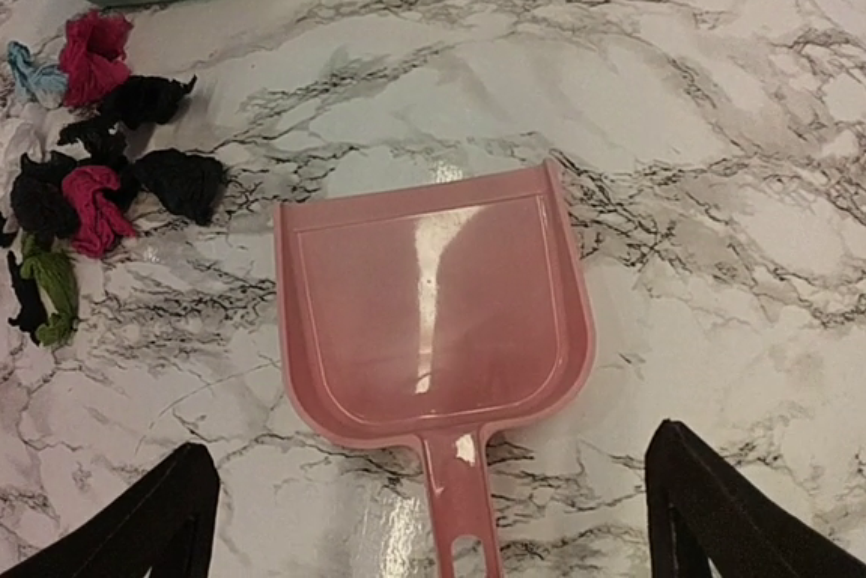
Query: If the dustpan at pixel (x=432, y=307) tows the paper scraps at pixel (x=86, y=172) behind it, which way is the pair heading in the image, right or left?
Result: right
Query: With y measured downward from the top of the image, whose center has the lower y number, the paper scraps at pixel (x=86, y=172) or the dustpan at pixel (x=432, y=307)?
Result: the paper scraps
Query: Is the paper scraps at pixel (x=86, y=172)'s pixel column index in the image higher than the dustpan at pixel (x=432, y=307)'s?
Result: no
